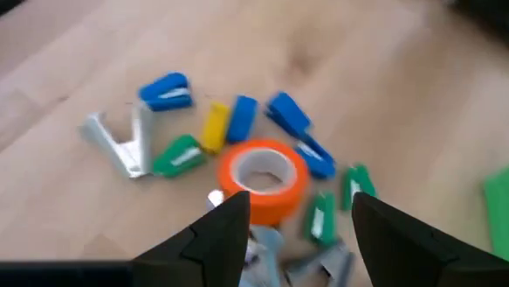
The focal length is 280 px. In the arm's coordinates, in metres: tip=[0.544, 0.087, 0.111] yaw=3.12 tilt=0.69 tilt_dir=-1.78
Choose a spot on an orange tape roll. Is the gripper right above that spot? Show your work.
Orange tape roll: pixel (261, 178)
Going straight down, the gripper lands at: (273, 225)
Gap right in the picture: about -0.007 m
Gap up in the picture: about 0.040 m
Picture right, in the arm's axes = (cos(yaw), sin(yaw)) = (cos(3.12), sin(3.12)) = (-1.000, 0.022)
Picture up, in the arm's axes = (-sin(yaw), cos(yaw)) = (-0.022, -1.000)
Move = gap right * picture right + gap up * picture up = -0.007 * (-1.000, 0.022) + 0.040 * (-0.022, -1.000) = (0.006, -0.040) m
New position = tip + move = (0.544, 0.087) + (0.006, -0.040) = (0.550, 0.047) m
Length of the move = sqrt(0.006^2 + (-0.040)^2) = 0.040 m
Lined up (within 0.02 m)? 0.040 >= 0.02, so no
